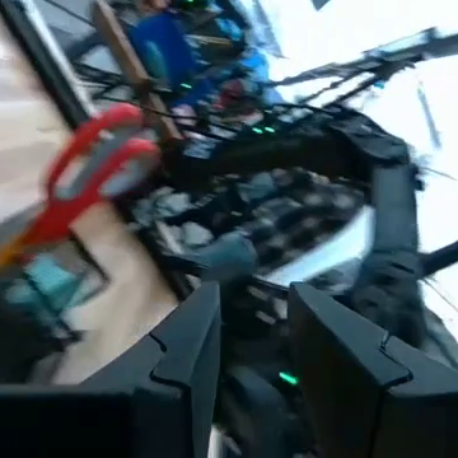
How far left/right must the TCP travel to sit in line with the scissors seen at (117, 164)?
Left: 7.5 centimeters

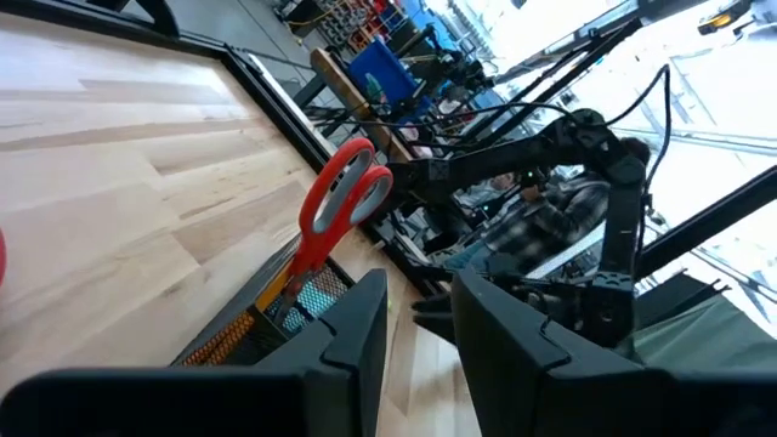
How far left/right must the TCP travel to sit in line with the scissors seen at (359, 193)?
Left: 3.1 centimeters

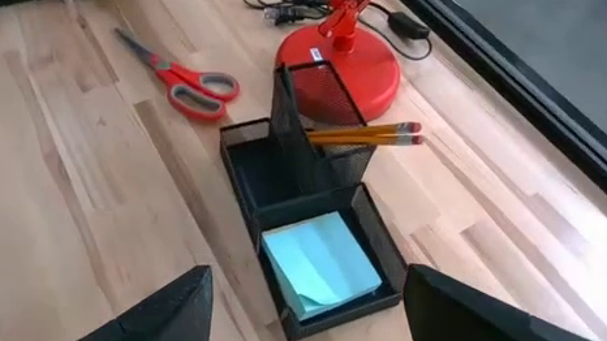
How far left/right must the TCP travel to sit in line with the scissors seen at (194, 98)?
Left: 9.8 centimeters

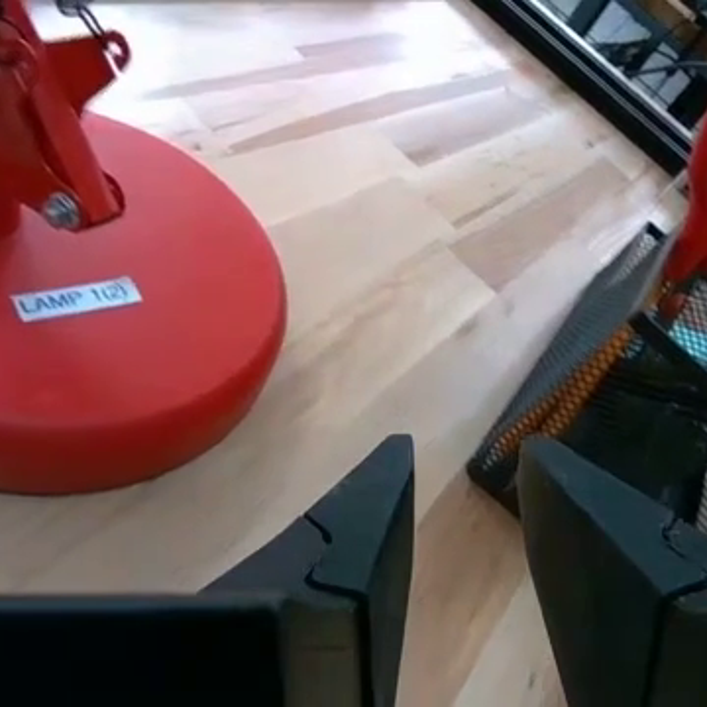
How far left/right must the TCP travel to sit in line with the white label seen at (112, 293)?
Left: 10.4 centimeters

